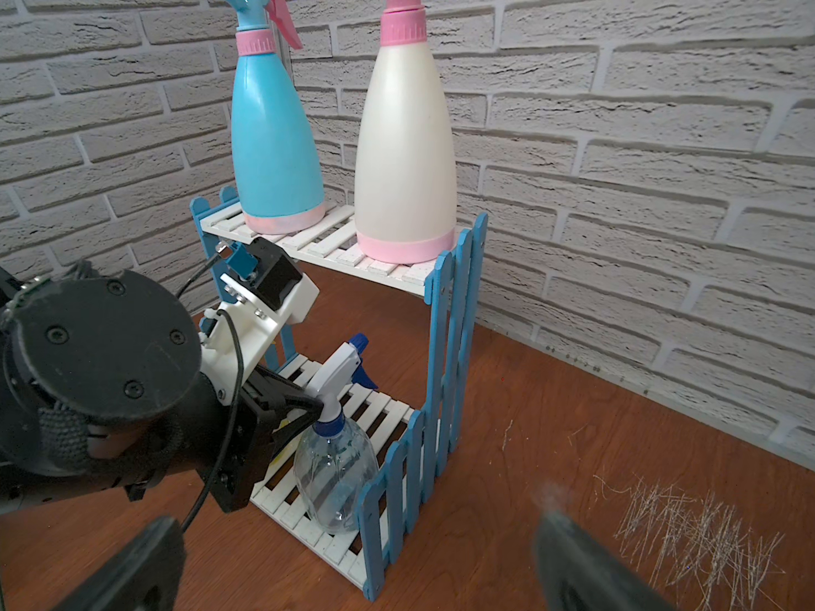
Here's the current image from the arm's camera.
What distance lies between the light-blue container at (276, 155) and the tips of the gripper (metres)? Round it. 0.32
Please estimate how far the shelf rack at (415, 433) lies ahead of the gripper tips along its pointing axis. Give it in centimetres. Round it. 20
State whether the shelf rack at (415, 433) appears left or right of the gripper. right
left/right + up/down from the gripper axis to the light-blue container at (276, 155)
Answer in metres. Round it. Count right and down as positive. -0.08, -0.07
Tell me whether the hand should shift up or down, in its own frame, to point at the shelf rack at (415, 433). down
